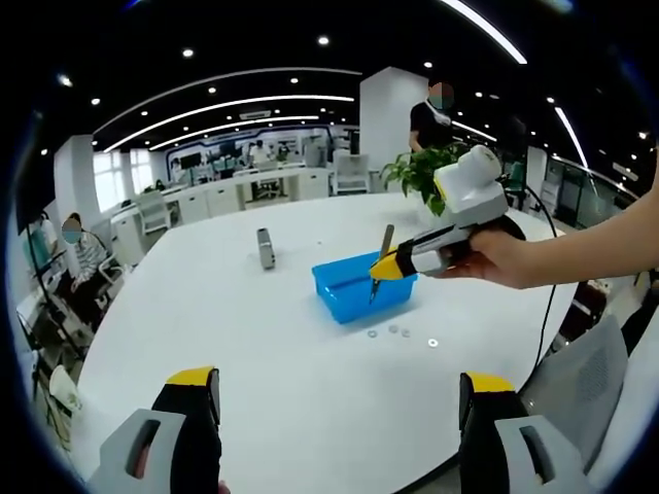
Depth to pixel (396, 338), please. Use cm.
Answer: Its depth is about 33 cm.
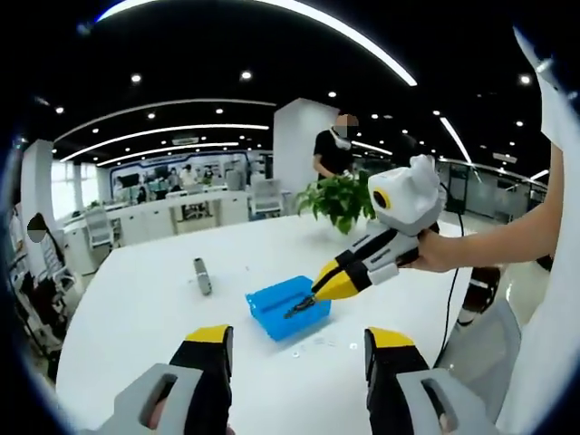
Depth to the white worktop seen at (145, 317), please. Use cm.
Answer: Its depth is about 34 cm.
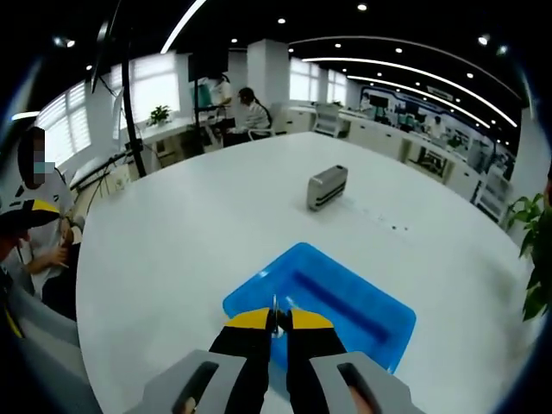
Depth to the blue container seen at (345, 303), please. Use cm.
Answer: Its depth is about 19 cm.
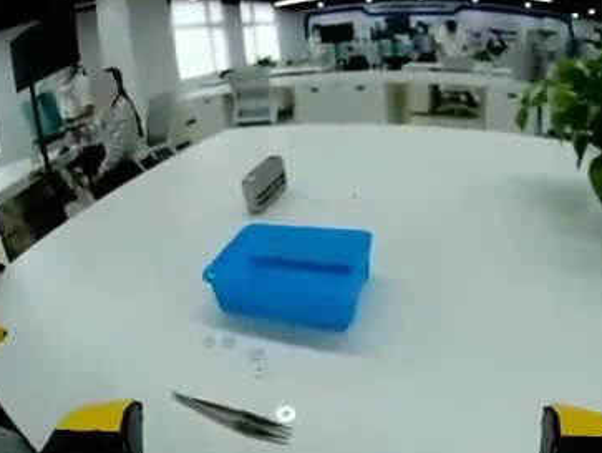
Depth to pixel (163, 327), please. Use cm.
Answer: Its depth is about 38 cm.
